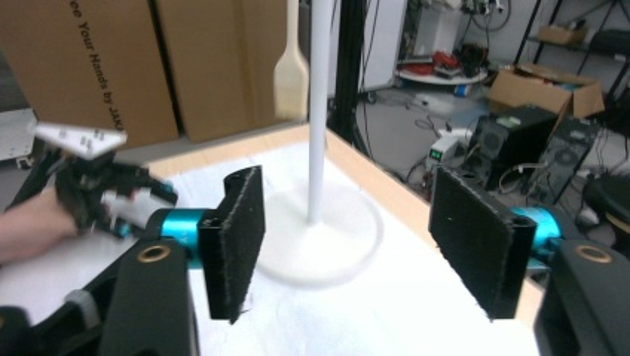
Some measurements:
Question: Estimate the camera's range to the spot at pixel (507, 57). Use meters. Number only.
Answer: 2.83

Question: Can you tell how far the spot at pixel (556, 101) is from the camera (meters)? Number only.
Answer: 2.04

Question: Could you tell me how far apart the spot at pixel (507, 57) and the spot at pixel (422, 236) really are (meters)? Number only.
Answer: 3.05

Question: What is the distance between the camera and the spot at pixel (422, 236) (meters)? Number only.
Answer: 0.47

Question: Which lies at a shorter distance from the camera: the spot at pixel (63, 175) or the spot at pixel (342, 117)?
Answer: spot at pixel (63, 175)

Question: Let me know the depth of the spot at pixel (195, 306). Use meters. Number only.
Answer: 0.37

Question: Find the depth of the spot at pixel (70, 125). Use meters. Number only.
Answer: 1.60

